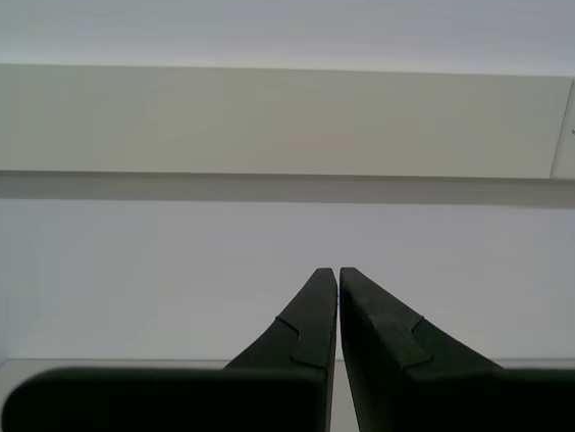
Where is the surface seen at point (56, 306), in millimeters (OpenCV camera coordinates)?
(-352, 138, 612)

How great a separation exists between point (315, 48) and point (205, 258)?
12.89 inches

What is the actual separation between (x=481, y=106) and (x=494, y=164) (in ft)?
0.260

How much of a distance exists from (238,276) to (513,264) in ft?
1.402

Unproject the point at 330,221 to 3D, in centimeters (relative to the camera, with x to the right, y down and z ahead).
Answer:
(6.3, 0.7, 58.1)

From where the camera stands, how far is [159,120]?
48.0 centimetres

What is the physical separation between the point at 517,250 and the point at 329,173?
335 mm

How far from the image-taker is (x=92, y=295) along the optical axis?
60.8 cm

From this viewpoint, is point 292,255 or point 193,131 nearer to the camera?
point 193,131

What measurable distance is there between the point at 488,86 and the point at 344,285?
1.587 feet

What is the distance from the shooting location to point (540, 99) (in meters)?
0.487

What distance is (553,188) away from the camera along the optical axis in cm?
57.6

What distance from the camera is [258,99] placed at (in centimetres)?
47.5

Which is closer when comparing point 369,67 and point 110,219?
point 369,67

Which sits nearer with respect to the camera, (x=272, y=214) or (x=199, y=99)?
(x=199, y=99)

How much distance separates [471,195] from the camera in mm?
575

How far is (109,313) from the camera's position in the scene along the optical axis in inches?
24.33

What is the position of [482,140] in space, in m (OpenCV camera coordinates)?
(0.248, -0.096, 0.502)

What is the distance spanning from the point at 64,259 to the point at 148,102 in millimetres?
280

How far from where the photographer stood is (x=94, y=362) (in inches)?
25.02

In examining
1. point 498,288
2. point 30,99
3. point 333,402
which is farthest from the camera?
point 498,288

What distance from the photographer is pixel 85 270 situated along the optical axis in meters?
0.595

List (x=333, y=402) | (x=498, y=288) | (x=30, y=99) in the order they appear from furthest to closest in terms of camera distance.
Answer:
(x=498, y=288) > (x=333, y=402) > (x=30, y=99)
